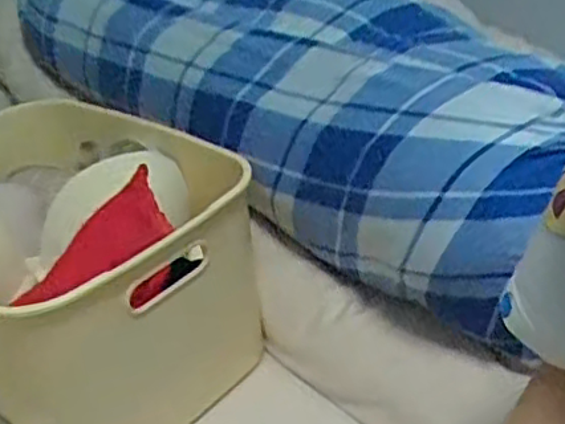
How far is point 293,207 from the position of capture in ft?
2.270

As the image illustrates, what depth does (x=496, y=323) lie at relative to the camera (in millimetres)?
552

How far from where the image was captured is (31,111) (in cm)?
80.0

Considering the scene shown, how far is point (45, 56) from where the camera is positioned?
1144mm

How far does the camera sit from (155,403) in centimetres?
70.3

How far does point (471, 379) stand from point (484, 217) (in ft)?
0.455

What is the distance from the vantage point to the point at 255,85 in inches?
28.30

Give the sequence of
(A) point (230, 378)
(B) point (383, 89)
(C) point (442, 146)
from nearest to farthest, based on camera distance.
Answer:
(C) point (442, 146)
(B) point (383, 89)
(A) point (230, 378)

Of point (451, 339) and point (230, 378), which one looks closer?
point (451, 339)

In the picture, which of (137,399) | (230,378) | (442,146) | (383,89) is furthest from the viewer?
(230,378)

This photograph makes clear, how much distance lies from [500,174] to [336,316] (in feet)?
0.718

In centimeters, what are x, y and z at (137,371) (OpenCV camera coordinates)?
(-12.5, 13.8, 67.2)

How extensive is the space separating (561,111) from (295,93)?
24.4cm

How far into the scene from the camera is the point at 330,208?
25.14 inches

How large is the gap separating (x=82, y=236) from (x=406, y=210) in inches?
10.12

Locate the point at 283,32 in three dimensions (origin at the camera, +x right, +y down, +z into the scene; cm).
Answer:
(0.1, -17.2, 73.4)

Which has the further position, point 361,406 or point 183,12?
point 183,12

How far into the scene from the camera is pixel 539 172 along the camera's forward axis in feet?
1.694

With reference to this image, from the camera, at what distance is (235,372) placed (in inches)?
30.01

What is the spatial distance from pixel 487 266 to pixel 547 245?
0.159 m

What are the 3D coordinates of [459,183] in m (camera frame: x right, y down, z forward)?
(0.124, -0.020, 0.528)

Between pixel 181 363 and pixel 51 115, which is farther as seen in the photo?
pixel 51 115

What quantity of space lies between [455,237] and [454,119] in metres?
0.087
